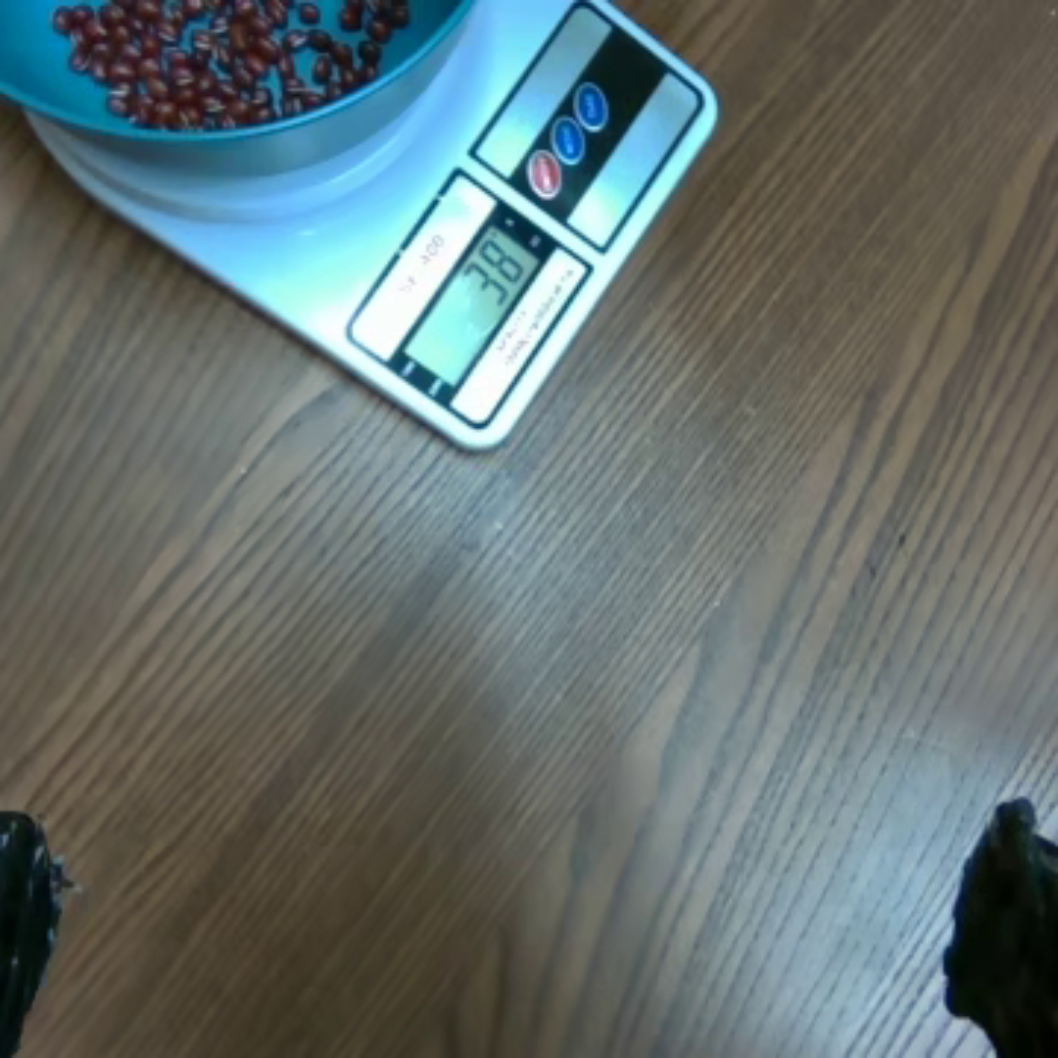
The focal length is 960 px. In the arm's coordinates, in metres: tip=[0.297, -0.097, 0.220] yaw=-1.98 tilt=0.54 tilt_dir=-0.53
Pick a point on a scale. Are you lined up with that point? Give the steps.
Scale: pixel (456, 239)
Spot straight below the gripper: (469, 685)
Offset right in the image ≈ -0.007 m
Offset up in the image ≈ 0.146 m
Image right, in the arm's axes = (cos(yaw), sin(yaw)) = (cos(-1.98), sin(-1.98)) = (-0.398, -0.917)
Image up, in the arm's axes = (-sin(yaw), cos(yaw)) = (0.917, -0.398)
Move = offset right × image right + offset up × image up = -0.007 × (-0.398, -0.917) + 0.146 × (0.917, -0.398) = (0.137, -0.052) m
New position = tip + move = (0.297, -0.097) + (0.137, -0.052) = (0.434, -0.149) m
Length of the move = √(0.137² + (-0.052)²) = 0.147 m
Lined up (within 0.02 m)? 0.147 ≥ 0.02, so no
